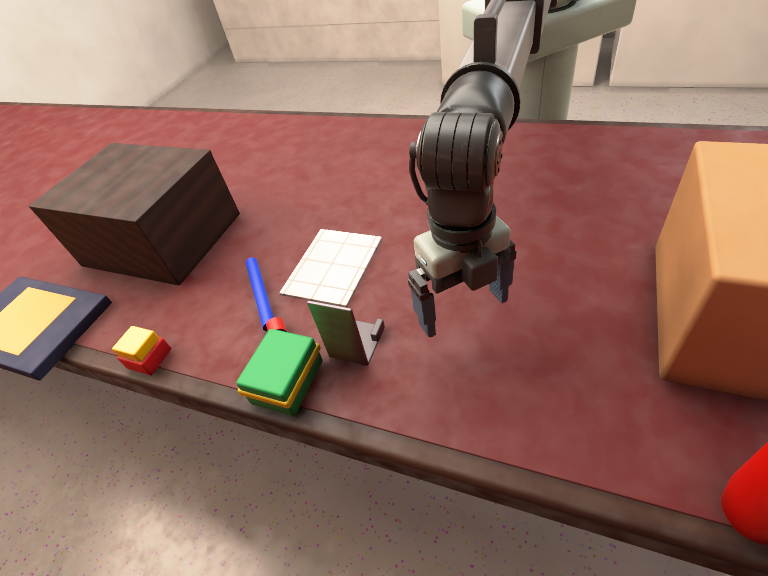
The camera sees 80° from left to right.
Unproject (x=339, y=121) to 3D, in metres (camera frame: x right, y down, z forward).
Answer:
(-0.108, -0.403, 1.112)

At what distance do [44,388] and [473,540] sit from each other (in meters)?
1.579

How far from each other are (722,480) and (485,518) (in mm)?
811

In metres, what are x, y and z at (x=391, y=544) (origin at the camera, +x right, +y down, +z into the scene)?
(0.019, 0.649, 1.162)

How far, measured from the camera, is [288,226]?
859mm

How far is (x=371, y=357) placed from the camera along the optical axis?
63.0 centimetres

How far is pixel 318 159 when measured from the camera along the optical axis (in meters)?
1.006

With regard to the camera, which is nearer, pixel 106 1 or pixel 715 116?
pixel 715 116

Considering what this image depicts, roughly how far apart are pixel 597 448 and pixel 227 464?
1171mm

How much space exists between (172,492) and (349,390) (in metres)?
1.042

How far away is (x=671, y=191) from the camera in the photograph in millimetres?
769

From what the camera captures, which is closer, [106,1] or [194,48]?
[106,1]

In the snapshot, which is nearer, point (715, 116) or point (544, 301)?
point (544, 301)

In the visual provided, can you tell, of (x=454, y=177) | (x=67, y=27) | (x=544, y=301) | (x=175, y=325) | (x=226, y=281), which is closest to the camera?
(x=454, y=177)

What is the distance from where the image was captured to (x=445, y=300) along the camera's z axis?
68.0 centimetres

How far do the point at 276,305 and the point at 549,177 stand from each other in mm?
539

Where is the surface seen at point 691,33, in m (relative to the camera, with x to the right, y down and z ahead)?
(1.504, -1.245, 2.247)

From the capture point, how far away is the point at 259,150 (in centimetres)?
107.3

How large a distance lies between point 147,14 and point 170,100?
573 mm

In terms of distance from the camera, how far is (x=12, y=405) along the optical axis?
5.402 feet

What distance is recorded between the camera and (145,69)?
3.273 metres

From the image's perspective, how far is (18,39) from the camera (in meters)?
2.517

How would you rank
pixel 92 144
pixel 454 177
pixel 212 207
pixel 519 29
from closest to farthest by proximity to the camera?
1. pixel 454 177
2. pixel 519 29
3. pixel 212 207
4. pixel 92 144
